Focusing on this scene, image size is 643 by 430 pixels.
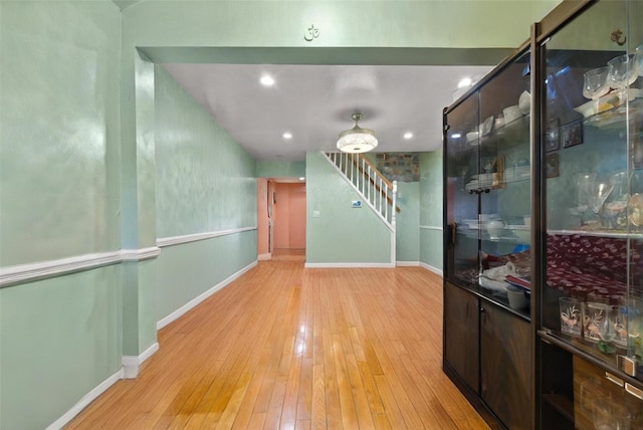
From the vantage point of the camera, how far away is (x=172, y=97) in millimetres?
2740

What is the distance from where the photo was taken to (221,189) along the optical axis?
415cm

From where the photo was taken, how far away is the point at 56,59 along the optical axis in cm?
136

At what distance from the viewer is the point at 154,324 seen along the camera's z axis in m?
2.05

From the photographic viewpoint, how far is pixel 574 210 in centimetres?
117

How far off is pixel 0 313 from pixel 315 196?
4.81 m

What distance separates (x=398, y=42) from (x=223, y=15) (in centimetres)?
121

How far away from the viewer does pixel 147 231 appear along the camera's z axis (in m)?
1.93

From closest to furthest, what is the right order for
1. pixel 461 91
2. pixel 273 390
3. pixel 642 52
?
1. pixel 642 52
2. pixel 273 390
3. pixel 461 91

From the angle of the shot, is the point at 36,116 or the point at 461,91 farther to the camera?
the point at 461,91

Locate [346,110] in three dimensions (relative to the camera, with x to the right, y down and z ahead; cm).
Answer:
(34, -144, 344)

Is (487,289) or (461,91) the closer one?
(487,289)

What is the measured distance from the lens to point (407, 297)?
3627mm

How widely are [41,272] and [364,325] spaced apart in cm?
252

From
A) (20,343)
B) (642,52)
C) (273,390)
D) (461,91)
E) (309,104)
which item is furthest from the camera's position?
(309,104)

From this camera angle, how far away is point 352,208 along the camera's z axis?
567 cm

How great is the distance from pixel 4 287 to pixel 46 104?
0.92 m

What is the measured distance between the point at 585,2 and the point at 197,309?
388 cm

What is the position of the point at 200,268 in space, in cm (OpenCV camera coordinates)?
(-164, 73, 340)

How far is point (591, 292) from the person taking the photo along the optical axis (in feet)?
3.54

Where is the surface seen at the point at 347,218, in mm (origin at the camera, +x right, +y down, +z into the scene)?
(580, 80, 5695)

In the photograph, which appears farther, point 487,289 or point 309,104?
point 309,104

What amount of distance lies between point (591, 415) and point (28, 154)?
2749 mm
